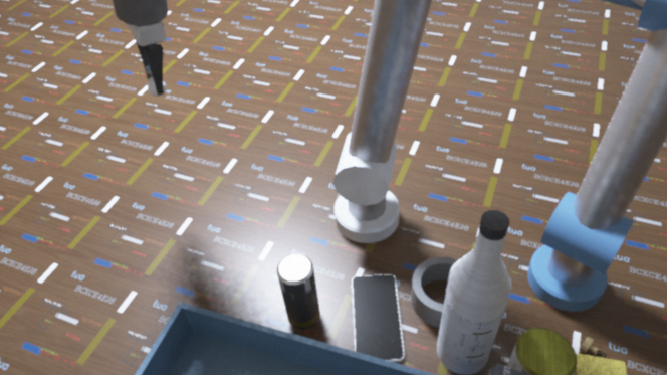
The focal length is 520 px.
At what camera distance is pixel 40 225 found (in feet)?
3.307

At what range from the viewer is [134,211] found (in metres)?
1.019

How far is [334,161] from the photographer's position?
42.69 inches

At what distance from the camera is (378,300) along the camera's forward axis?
838 mm

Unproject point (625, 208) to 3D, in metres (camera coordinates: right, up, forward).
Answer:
(0.394, -0.028, 0.699)

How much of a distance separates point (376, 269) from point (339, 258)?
69 millimetres

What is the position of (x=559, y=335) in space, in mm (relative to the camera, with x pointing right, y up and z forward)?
(292, -191, 669)

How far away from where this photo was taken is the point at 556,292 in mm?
798

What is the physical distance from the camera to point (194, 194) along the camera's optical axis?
1.042 metres

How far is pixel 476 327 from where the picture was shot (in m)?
0.654

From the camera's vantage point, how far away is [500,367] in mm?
543

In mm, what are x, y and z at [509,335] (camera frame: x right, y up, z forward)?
(269, -225, 791)

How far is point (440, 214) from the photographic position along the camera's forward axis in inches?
38.04
